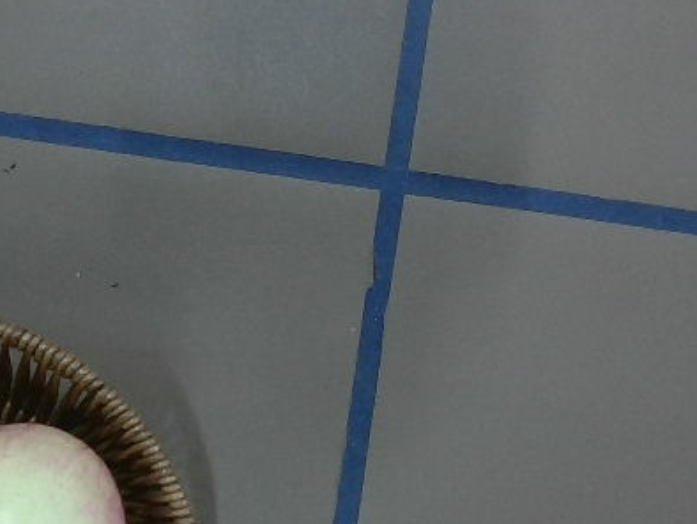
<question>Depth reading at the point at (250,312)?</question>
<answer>0.337 m</answer>
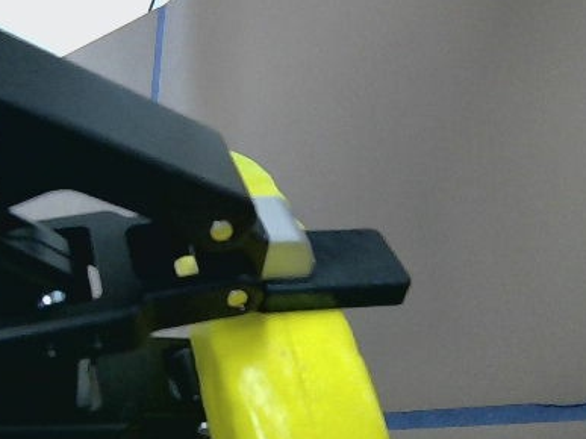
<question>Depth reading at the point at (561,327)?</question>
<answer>0.368 m</answer>
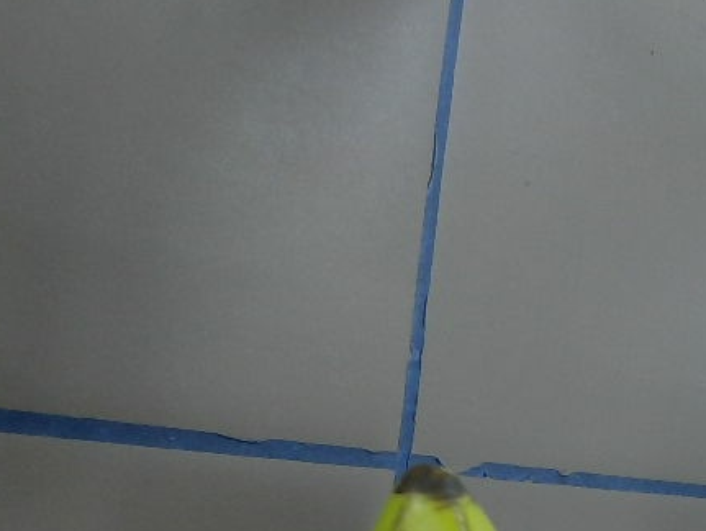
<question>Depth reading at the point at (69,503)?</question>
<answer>0.333 m</answer>
